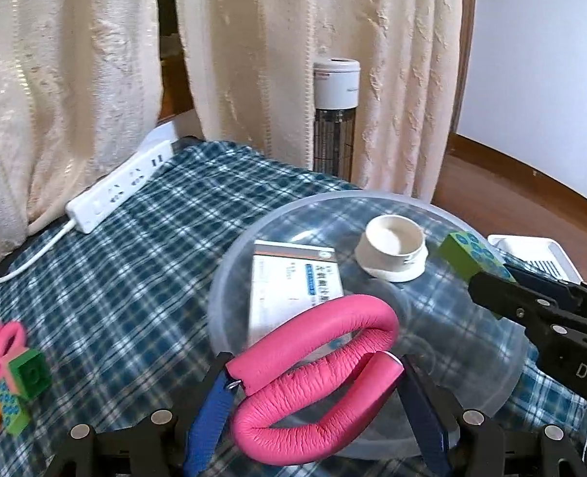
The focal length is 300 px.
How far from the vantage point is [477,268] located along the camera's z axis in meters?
0.147

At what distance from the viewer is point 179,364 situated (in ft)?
0.615

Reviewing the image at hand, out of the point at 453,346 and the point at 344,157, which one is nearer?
the point at 453,346

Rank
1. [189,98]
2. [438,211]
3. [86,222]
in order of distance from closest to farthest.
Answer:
[438,211]
[86,222]
[189,98]

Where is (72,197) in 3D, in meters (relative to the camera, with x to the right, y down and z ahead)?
(-0.291, -0.064, 0.312)

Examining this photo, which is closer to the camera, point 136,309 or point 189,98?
point 136,309

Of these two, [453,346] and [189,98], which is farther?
[189,98]

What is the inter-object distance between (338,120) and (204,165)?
310 millimetres

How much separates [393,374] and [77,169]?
421 mm

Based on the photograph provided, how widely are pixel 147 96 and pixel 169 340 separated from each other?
31.3 cm

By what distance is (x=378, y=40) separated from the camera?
62.8 cm

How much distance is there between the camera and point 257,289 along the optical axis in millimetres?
192

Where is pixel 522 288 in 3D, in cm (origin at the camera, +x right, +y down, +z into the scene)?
(11.4, 2.1, 11.6)

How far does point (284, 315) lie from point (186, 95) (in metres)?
0.481

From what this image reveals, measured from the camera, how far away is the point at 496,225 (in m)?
1.450

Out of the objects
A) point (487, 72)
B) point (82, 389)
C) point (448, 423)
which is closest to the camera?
point (448, 423)

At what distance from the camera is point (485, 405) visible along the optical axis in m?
0.117

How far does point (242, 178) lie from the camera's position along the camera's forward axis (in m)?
0.378

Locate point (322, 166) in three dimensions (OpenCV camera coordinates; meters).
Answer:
(0.064, -0.166, 0.674)

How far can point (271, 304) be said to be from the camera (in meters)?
0.185

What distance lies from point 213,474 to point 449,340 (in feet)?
0.604

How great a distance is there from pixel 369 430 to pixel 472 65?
8.315 feet

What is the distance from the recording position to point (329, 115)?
1.876 feet
